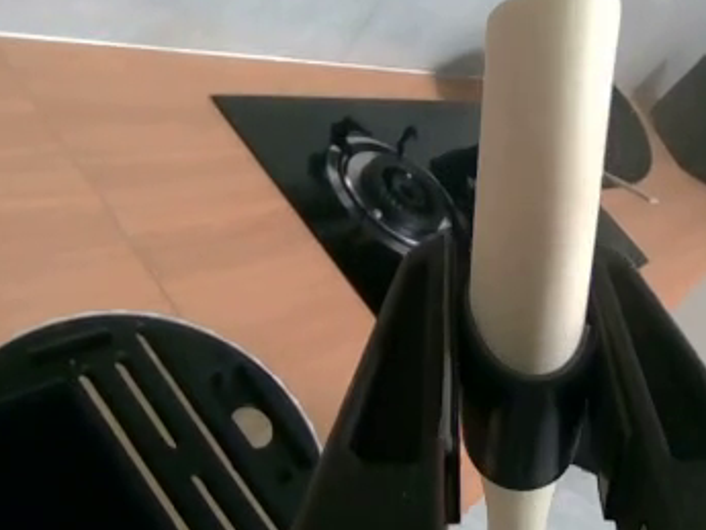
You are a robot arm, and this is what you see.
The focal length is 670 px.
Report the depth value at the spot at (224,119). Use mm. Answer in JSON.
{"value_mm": 710}
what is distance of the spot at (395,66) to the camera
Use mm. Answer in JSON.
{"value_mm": 994}
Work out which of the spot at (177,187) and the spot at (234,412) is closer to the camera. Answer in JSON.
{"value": "spot at (234,412)"}
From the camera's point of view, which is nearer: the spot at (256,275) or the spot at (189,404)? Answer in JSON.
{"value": "spot at (189,404)"}
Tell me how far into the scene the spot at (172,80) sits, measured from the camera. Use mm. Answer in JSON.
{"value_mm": 715}
